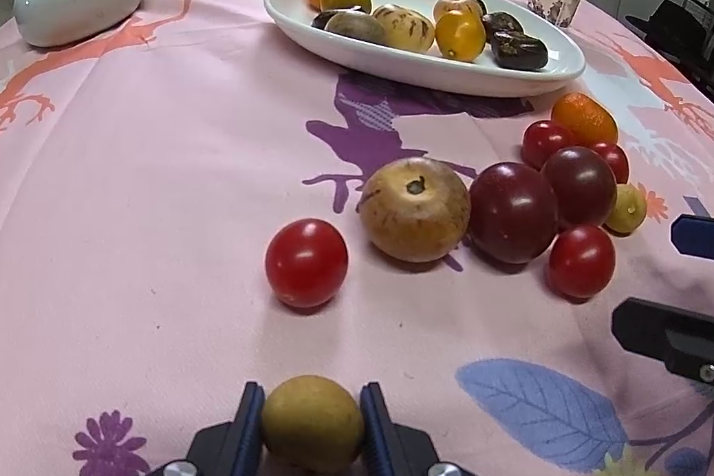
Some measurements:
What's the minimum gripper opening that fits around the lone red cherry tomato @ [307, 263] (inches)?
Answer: About 1.1 inches
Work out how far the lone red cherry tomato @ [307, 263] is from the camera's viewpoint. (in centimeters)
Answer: About 13.2 centimeters
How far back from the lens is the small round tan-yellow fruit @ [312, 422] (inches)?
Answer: About 4.0 inches
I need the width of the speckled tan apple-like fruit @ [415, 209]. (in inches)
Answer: About 1.6 inches
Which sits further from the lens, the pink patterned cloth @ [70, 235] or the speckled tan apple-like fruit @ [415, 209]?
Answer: The pink patterned cloth
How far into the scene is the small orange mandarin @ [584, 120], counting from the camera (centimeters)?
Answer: About 19.1 centimeters
